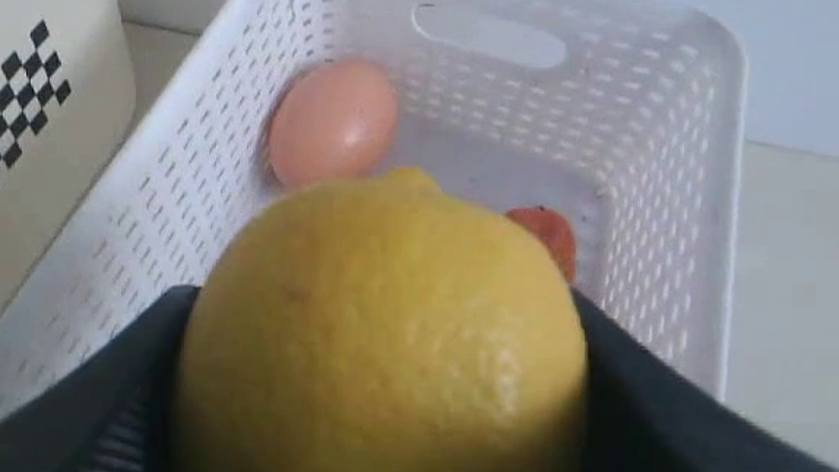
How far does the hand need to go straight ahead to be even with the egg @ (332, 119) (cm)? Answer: 13.8 cm
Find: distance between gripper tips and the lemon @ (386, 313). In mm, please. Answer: 40 mm
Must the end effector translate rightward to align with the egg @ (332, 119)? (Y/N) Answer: N
